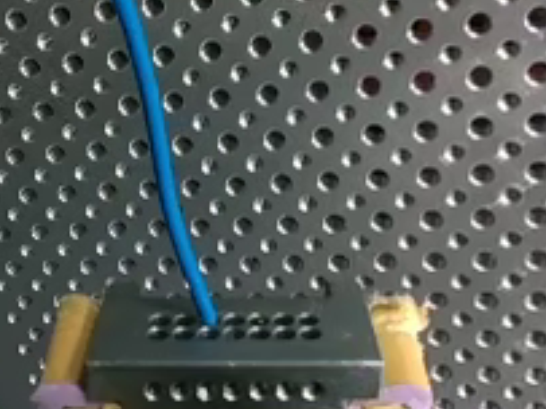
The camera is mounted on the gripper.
Prompt: Which of the surface at (227, 135) or the connector seen at (232, 356) is the shorter distance from the camera?
Response: The connector seen at (232, 356)

Prompt: Which is the more faraway one, the perforated metal counter seen at (525, 133) or the surface at (117, 270)?
Response: The surface at (117, 270)

Prompt: Report the depth value at the surface at (377, 133). A rough figure will do.
Response: 328 millimeters

